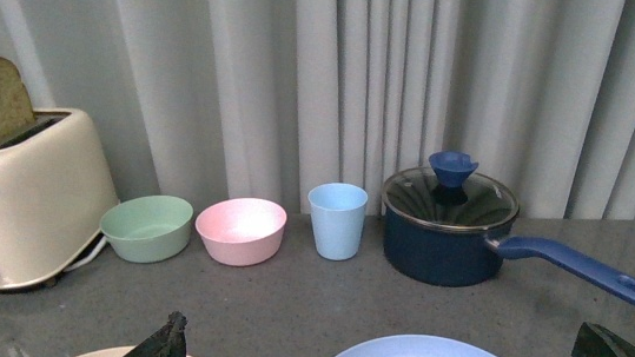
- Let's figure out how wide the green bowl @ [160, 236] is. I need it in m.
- 0.111 m
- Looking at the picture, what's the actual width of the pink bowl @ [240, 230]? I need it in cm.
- 11.2 cm
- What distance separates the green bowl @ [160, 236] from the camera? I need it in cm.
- 59.2 cm
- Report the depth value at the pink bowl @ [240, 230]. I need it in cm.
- 66.5 cm
